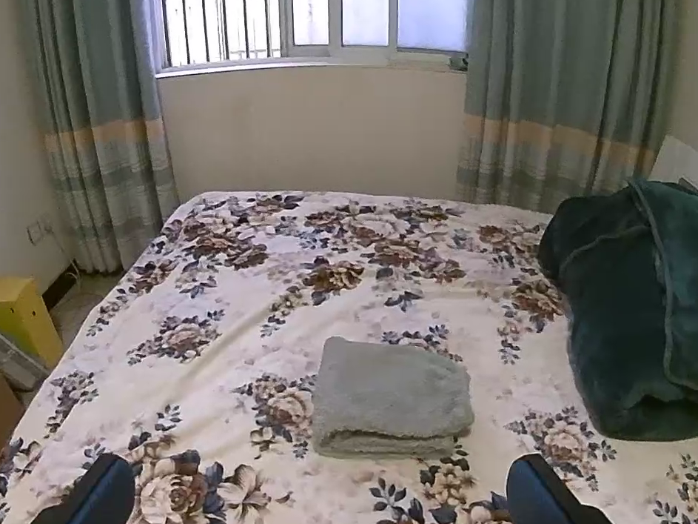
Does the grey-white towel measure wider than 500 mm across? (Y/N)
N

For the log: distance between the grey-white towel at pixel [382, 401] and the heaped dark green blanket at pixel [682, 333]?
approximately 617 mm

